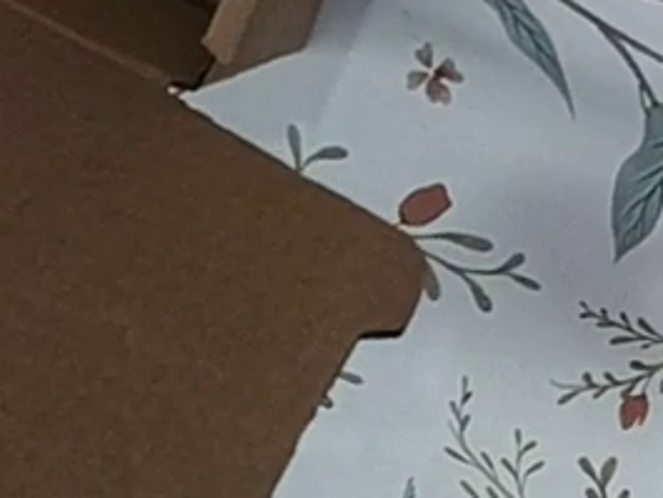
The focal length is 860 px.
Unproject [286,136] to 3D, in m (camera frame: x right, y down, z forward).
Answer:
(-0.009, -0.023, 0.172)

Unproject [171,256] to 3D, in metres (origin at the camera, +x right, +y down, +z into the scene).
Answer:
(-0.018, 0.001, 0.096)

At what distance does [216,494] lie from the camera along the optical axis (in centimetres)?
7.4

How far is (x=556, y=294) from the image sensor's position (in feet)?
0.547

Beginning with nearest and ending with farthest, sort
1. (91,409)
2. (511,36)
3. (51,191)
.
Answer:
1. (91,409)
2. (51,191)
3. (511,36)

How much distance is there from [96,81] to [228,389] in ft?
0.188

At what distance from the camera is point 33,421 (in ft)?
0.247

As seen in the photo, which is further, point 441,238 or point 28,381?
point 441,238

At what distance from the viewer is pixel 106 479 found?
2.85 inches

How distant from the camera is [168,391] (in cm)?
8.2

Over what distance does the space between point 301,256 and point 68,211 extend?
0.028m

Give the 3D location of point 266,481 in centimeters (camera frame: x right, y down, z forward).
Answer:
(-0.6, 2.1, 7.6)

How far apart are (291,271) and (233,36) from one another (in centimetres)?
4.0

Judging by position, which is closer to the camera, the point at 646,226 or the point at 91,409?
the point at 91,409

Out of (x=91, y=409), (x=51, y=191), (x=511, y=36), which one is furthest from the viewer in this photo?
(x=511, y=36)

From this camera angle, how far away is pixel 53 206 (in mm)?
98

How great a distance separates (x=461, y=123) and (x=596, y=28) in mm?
32

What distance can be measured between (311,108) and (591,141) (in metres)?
0.056

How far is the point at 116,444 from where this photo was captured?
7.6cm

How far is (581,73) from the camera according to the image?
156 millimetres

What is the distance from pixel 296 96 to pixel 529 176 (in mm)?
49

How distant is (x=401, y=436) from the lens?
18.1 cm

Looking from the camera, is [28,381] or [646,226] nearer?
[28,381]
